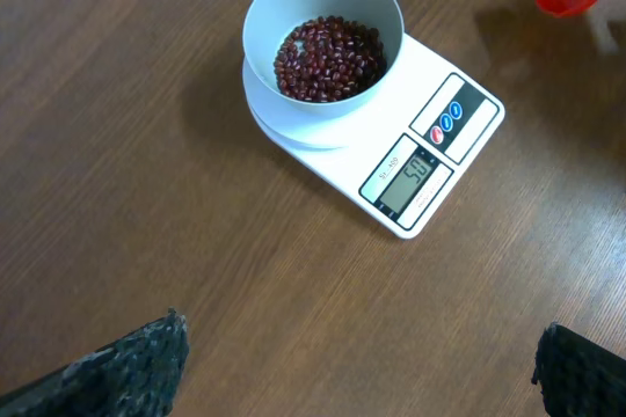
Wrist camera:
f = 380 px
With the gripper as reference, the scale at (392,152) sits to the right.
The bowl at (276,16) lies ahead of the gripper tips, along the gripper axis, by 10.8 inches.
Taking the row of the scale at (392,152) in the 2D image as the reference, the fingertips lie below it.
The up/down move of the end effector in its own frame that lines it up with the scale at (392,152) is 1.0 inches down.
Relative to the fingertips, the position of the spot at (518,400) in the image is lower.
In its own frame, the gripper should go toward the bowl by 2.9 inches left and 3.1 inches up.
